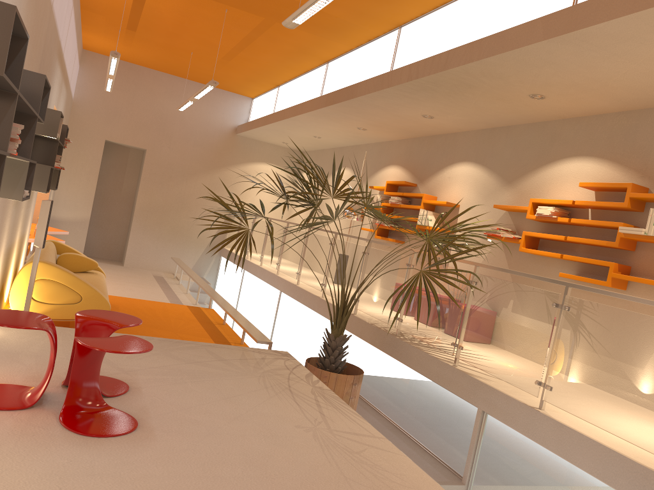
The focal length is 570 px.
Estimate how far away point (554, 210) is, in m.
5.82
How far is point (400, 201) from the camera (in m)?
8.69
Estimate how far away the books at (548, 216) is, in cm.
581.6
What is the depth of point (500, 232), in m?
6.48
